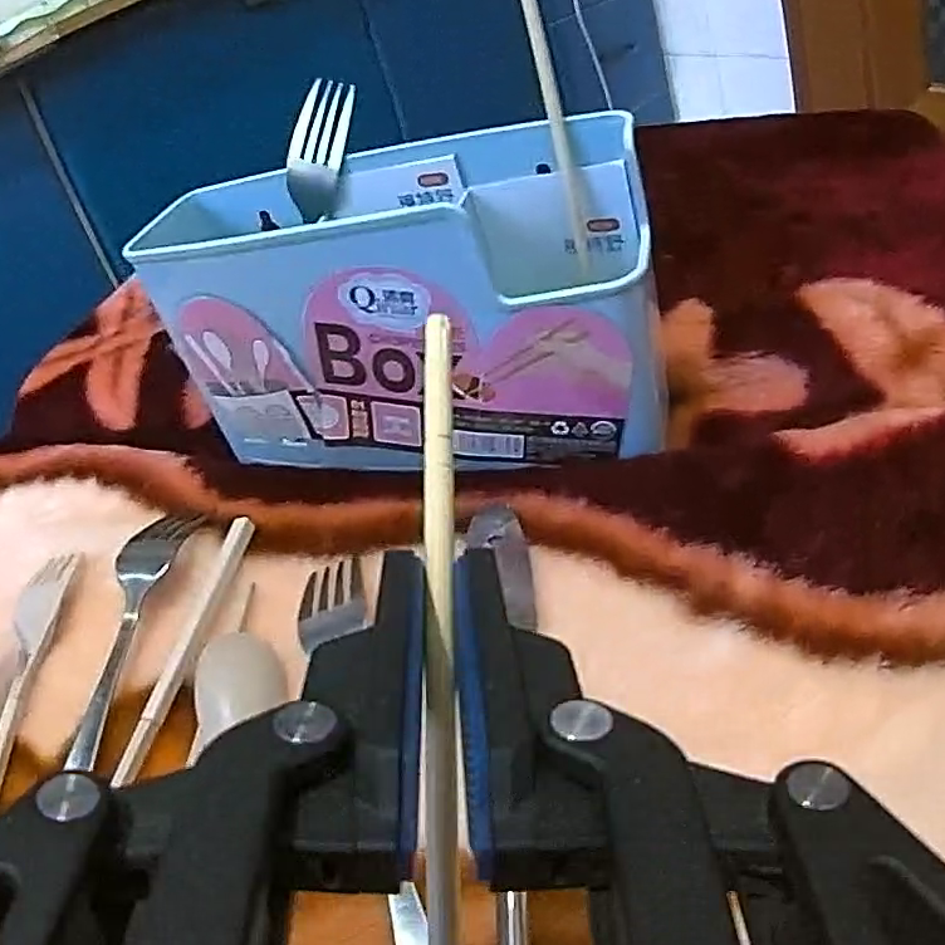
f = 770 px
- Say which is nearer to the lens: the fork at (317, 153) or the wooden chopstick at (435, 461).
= wooden chopstick
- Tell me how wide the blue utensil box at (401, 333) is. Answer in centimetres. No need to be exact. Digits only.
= 12
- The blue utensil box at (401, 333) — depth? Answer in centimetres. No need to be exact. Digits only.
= 26
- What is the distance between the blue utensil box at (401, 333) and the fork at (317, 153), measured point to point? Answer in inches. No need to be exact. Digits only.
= 3
